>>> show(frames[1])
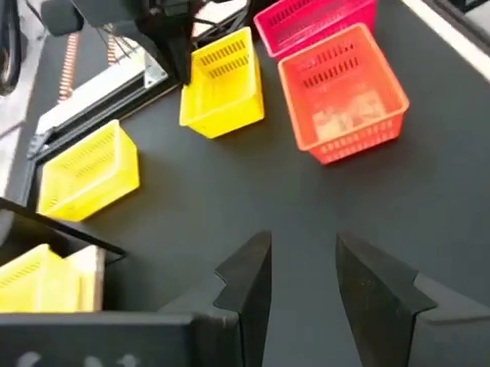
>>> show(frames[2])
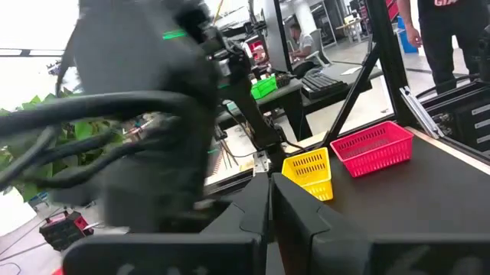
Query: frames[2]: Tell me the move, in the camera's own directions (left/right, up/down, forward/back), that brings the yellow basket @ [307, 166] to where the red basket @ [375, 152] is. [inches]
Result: 4.4 in to the right; 1.7 in up; 4.7 in back
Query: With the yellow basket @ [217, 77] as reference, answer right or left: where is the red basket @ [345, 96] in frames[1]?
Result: Right
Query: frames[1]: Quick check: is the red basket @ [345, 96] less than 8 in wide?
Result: Yep
